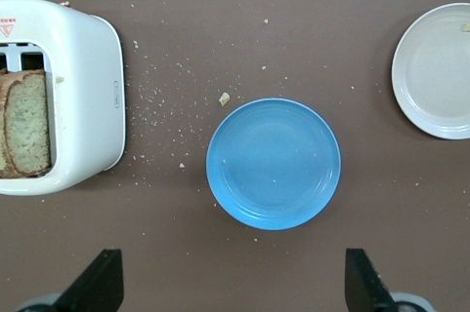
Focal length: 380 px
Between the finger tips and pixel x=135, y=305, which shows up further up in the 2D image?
the finger tips
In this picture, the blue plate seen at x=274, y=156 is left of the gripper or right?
right
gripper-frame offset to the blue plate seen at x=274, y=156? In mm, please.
right 32 millimetres / down 38 millimetres / forward 411 millimetres
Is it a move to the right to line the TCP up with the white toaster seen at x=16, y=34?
no
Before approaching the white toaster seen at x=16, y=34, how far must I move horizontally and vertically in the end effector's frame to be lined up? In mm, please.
left 253 millimetres / up 127 millimetres
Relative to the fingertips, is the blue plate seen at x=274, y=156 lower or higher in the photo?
higher
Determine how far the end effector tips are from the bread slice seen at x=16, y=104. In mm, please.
311 millimetres
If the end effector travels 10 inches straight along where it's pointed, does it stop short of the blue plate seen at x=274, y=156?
yes
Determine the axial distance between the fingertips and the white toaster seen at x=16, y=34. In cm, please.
25.4 centimetres
